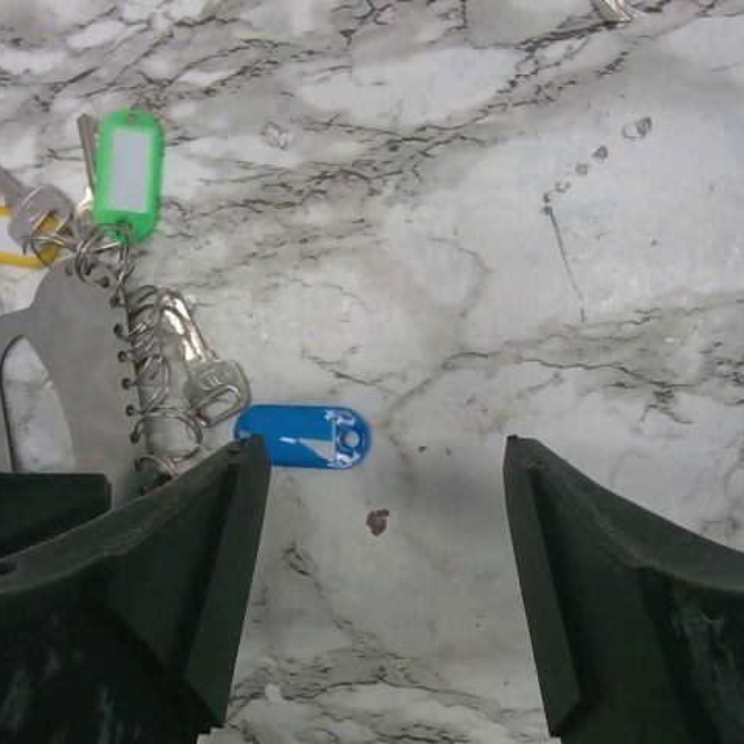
Would the fingertips move past the blue tag with the gripper advancing 0.02m?
No
Is the gripper to the left or right of the blue tag in the image?
Right
